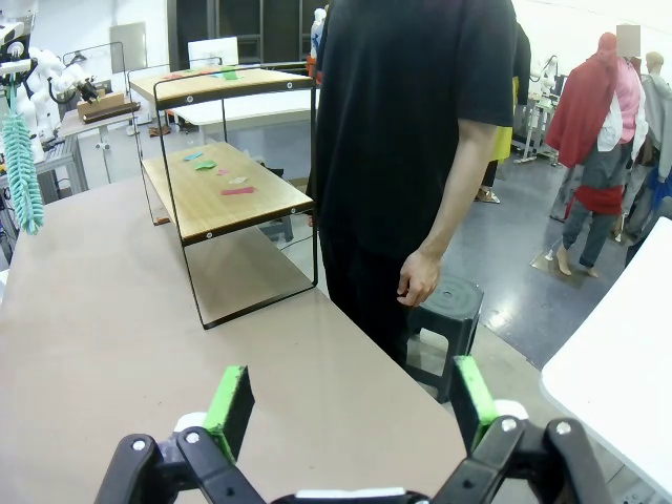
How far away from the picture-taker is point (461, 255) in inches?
91.17

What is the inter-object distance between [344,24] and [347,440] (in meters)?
0.700

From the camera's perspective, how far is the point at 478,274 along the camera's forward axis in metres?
2.147

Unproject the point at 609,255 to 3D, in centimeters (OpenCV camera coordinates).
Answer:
(210.0, -4.6, 237.8)

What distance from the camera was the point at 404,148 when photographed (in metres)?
0.637

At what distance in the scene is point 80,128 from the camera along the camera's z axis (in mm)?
1794

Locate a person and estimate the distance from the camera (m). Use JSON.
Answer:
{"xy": [411, 125], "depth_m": 0.608}

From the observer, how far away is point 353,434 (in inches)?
16.39

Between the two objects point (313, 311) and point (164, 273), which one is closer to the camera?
point (313, 311)

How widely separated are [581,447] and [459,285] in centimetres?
137.7

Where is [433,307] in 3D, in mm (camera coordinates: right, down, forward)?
(338, 159, 1284)

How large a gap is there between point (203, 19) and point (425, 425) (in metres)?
7.322

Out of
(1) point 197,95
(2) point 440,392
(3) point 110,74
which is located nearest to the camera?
(1) point 197,95

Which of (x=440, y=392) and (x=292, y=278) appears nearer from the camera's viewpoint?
(x=292, y=278)

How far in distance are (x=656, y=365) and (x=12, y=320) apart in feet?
3.866

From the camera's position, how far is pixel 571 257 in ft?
7.613

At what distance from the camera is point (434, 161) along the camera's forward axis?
633 mm

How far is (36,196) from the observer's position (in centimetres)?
64.1
